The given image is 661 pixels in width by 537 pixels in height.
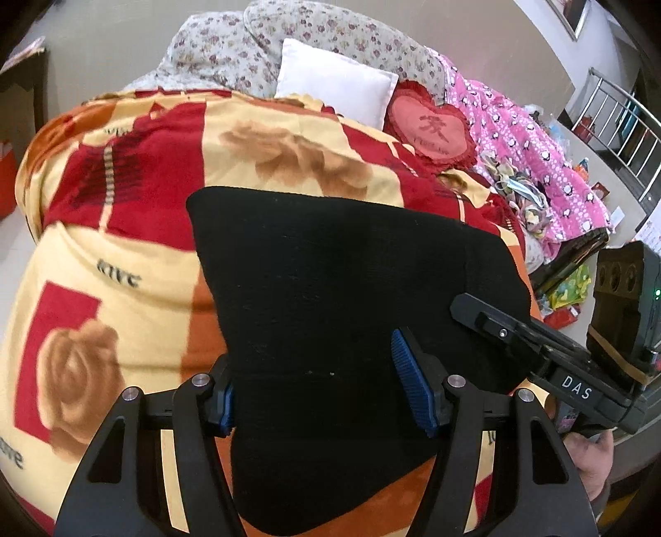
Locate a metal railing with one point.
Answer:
[620, 111]

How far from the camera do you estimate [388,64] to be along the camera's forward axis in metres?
0.692

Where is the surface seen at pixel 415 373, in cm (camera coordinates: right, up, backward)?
(3.2, -3.7, -8.4)

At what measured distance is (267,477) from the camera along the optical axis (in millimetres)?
68

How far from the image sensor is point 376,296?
0.397 ft

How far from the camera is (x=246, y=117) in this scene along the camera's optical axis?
332 mm

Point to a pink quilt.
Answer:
(537, 157)

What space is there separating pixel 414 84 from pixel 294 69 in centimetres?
48.7

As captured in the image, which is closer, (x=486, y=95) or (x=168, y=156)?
(x=168, y=156)

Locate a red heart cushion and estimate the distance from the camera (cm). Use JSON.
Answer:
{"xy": [429, 128], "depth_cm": 75.9}

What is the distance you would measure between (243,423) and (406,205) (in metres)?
0.324

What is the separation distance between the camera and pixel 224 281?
0.310 ft

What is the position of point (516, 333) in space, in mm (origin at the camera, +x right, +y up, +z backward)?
(104, -35, -109)

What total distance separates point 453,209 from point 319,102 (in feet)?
1.606

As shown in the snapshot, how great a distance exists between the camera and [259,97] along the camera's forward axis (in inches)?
24.87

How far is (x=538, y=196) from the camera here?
2.286 ft

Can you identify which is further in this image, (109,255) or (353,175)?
(353,175)

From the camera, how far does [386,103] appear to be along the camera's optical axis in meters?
0.732

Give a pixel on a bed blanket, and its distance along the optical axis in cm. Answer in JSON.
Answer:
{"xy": [123, 231], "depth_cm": 20.2}

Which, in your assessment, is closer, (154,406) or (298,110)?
(154,406)

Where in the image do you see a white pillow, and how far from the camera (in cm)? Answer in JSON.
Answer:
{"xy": [334, 83], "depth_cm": 61.5}

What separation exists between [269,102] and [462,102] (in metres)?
0.923

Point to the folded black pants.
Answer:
[330,298]
